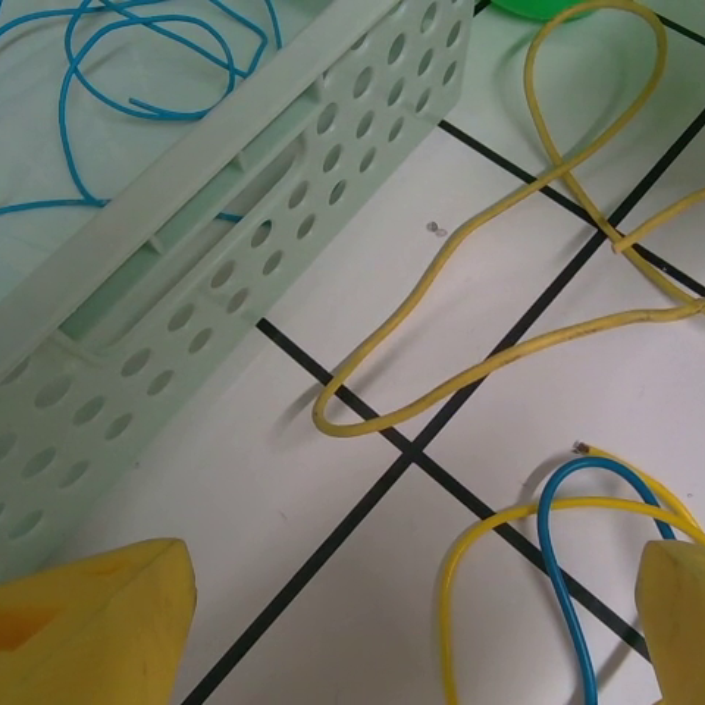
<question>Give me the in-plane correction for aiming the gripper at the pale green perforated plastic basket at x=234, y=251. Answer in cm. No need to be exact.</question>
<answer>Left 4 cm and up 3 cm.</answer>
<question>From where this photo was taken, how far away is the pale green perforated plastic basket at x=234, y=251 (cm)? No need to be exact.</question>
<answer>About 14 cm.</answer>
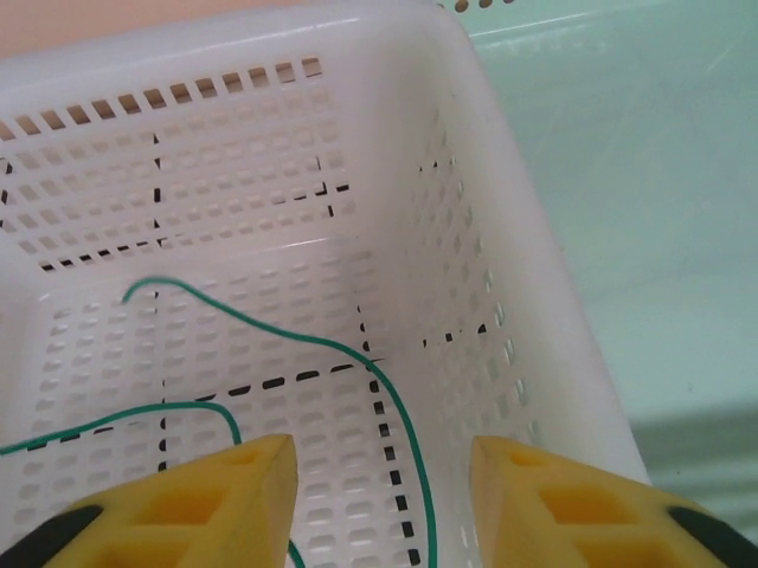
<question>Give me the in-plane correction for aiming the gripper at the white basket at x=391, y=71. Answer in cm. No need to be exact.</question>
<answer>Right 0 cm and up 7 cm.</answer>
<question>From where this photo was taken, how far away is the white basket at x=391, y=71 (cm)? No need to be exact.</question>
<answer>About 17 cm.</answer>
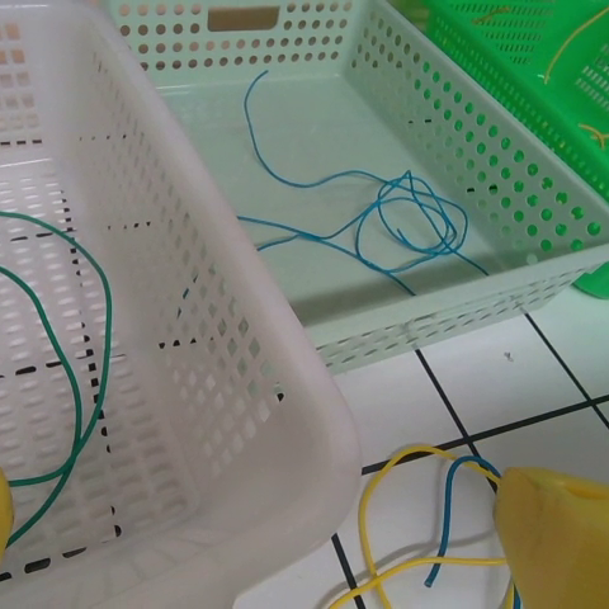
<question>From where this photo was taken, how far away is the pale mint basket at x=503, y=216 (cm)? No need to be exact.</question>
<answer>About 38 cm.</answer>
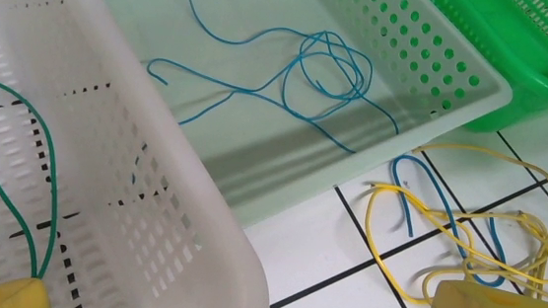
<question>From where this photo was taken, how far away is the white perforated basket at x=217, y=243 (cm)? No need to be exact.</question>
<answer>About 16 cm.</answer>
